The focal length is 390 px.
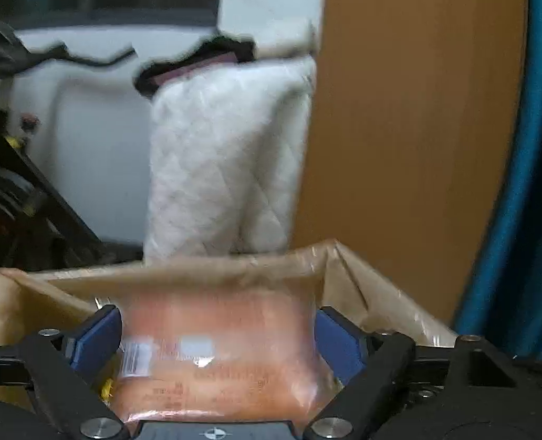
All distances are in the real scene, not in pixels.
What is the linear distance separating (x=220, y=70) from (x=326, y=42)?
0.308 m

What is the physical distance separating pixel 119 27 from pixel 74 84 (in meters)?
0.242

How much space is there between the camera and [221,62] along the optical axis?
0.765 meters

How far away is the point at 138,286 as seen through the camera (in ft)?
0.967

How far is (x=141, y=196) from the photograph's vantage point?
122.3 cm

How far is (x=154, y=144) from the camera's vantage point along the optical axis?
76.3cm

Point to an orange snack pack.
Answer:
(217, 353)

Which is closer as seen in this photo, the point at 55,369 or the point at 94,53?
the point at 55,369

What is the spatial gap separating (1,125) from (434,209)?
3.465ft

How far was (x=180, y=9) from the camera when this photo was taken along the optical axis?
114.3 cm

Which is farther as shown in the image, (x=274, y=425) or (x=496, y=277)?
(x=496, y=277)

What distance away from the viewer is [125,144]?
3.838 feet

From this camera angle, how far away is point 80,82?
1115 millimetres

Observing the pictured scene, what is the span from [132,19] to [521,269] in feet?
4.101

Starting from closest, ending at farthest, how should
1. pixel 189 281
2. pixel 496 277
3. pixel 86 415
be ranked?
1. pixel 86 415
2. pixel 189 281
3. pixel 496 277

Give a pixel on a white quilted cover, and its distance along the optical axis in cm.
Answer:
[224, 163], 66.7 cm

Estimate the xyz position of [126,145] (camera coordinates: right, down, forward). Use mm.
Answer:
(-449, -236, 1171)

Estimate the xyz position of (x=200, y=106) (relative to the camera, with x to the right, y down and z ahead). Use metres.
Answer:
(-0.125, -0.208, 0.697)

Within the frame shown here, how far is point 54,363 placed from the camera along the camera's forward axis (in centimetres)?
7.6
